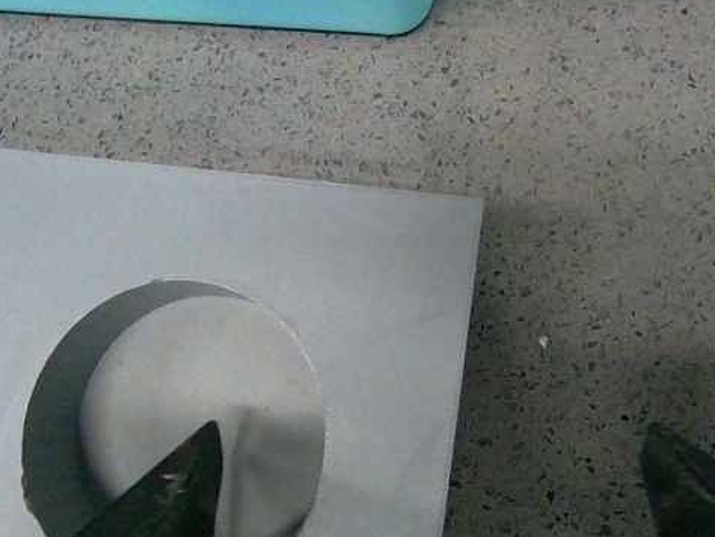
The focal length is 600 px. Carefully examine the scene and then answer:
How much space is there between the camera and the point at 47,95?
0.20 metres

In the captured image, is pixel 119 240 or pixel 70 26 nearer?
pixel 119 240

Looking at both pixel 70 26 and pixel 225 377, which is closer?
pixel 225 377

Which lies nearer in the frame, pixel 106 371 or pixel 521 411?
pixel 106 371

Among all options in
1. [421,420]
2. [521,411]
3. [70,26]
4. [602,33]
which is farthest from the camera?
[70,26]

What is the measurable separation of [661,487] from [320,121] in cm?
14.0

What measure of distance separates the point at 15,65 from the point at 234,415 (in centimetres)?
16.8

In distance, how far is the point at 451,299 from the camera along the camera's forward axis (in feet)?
0.31

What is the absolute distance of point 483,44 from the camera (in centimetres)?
18.9

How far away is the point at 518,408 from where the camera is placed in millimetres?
163

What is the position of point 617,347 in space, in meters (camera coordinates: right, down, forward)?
(0.072, 0.022, 0.164)

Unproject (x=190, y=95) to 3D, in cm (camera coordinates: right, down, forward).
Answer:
(-5.4, -5.5, 19.8)

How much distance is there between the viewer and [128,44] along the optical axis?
205 mm

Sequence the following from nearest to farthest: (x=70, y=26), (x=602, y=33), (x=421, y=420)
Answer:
(x=421, y=420), (x=602, y=33), (x=70, y=26)

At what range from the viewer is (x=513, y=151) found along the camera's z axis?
0.18 metres

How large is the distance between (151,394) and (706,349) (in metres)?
0.14

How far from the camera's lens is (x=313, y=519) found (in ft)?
0.30

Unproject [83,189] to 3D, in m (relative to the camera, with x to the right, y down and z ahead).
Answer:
(-0.049, -0.014, 0.110)

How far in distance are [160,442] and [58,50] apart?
15.9 centimetres

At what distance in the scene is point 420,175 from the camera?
18.2cm

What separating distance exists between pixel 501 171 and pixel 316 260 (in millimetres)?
97

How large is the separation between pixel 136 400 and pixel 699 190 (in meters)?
0.16

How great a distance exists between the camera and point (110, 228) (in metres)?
0.11
